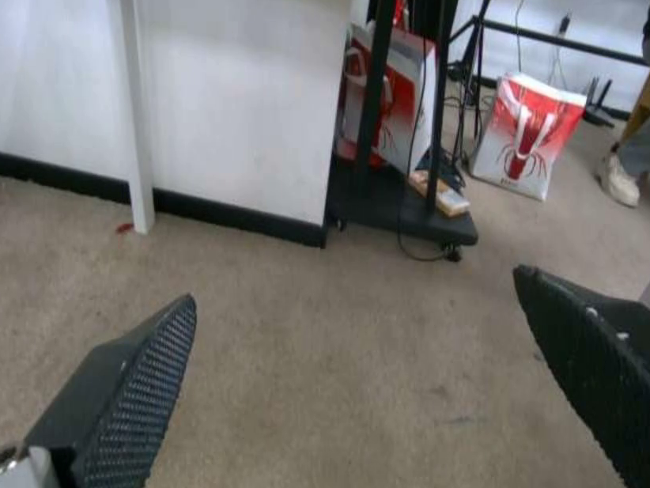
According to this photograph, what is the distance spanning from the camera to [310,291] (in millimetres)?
864

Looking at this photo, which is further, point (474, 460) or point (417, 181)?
point (417, 181)

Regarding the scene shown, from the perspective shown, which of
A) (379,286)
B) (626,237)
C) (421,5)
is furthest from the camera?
(626,237)

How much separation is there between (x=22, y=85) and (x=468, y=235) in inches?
43.74

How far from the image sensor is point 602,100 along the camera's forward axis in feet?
8.980

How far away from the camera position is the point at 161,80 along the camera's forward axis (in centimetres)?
84.8

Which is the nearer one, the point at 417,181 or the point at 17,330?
the point at 17,330

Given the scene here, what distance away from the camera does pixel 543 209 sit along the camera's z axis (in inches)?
56.23

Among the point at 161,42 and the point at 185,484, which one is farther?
the point at 161,42

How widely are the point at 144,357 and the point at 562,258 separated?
1.360 meters

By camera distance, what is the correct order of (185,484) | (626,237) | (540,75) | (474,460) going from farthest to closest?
1. (540,75)
2. (626,237)
3. (474,460)
4. (185,484)

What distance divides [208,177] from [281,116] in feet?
0.715

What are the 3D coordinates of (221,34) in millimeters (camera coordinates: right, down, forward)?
(-212, -325, 806)

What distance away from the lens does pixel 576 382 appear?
0.290 ft

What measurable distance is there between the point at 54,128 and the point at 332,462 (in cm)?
86.3

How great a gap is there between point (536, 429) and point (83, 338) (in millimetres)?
835

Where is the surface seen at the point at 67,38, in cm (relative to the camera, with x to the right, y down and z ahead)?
(-55.2, -33.1, 82.6)

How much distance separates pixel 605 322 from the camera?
0.269 feet

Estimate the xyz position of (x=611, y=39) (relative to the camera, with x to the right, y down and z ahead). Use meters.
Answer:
(1.937, -1.031, 2.622)

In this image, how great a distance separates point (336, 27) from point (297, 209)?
329mm

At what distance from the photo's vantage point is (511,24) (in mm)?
2623

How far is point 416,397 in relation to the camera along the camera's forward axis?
0.707m

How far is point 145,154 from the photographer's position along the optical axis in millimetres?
862
